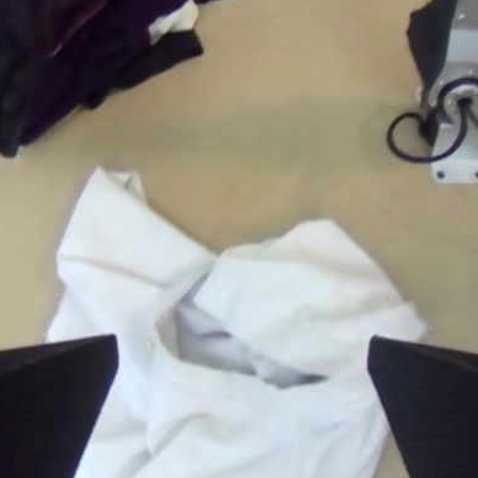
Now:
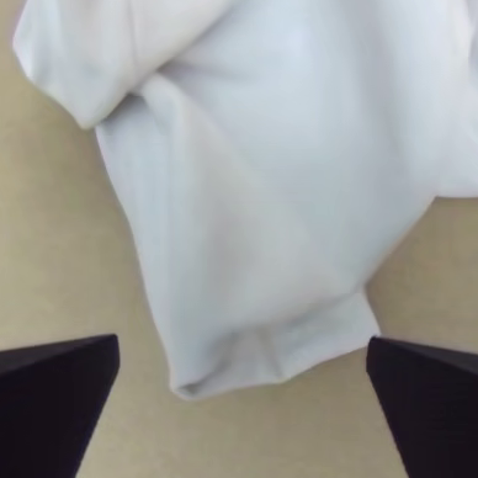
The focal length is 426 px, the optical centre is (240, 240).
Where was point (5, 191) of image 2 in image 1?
out of view
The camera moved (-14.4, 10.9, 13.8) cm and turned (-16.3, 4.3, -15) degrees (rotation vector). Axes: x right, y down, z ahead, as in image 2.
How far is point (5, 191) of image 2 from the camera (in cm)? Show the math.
In image 1: out of view, so can't triangulate
Estimated depth ≈ 22.3 cm
